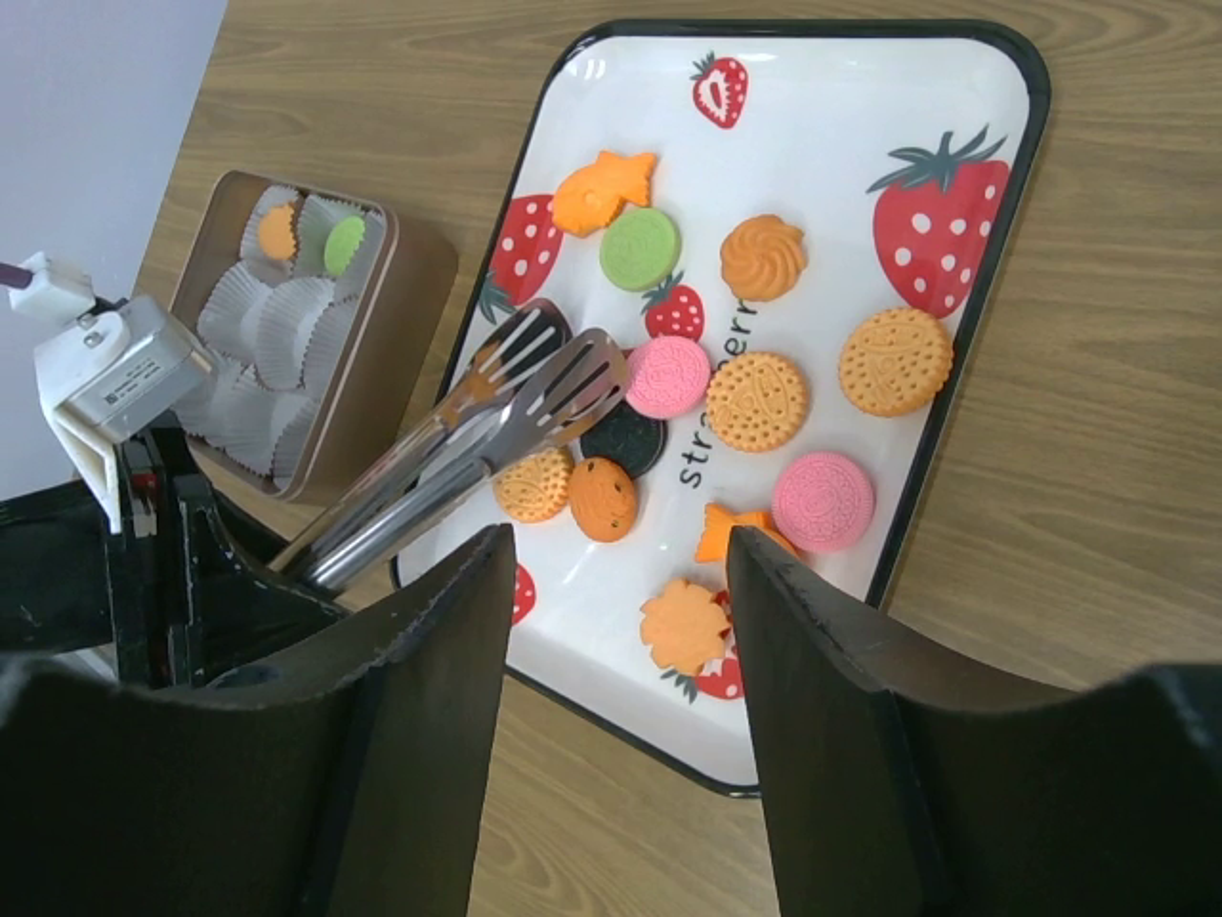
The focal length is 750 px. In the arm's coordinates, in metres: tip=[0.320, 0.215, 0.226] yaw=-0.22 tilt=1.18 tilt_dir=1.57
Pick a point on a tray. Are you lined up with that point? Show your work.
Tray: at (842, 94)
Where the gripper would land, going straight down: (841, 597)
Error right in the picture ≈ 0.024 m
Error up in the picture ≈ 0.234 m
Picture right, in the arm's axes = (cos(yaw), sin(yaw)) = (cos(-0.22), sin(-0.22)) = (0.976, -0.218)
Picture up, in the arm's axes = (-sin(yaw), cos(yaw)) = (0.218, 0.976)
Move = error right · picture right + error up · picture up = 0.024 · (0.976, -0.218) + 0.234 · (0.218, 0.976) = (0.074, 0.223) m
Target = tip + move = (0.320, 0.215) + (0.074, 0.223) = (0.394, 0.438) m
Distance to move = √(0.074² + 0.223²) = 0.235 m
Lined up (within 0.02 m)? 0.235 ≥ 0.02, so no
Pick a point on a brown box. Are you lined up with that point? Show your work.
Brown box: at (409, 285)
Where the gripper would land, going straight down: (841, 597)
Error right in the picture ≈ -0.222 m
Error up in the picture ≈ 0.184 m
Picture right, in the arm's axes = (cos(yaw), sin(yaw)) = (cos(-0.22), sin(-0.22)) = (0.976, -0.218)
Picture up, in the arm's axes = (-sin(yaw), cos(yaw)) = (0.218, 0.976)
Move = error right · picture right + error up · picture up = -0.222 · (0.976, -0.218) + 0.184 · (0.218, 0.976) = (-0.177, 0.228) m
Target = tip + move = (0.320, 0.215) + (-0.177, 0.228) = (0.143, 0.443) m
Distance to move = √((-0.177)² + 0.228²) = 0.289 m
Lined up (within 0.02 m)? 0.289 ≥ 0.02, so no
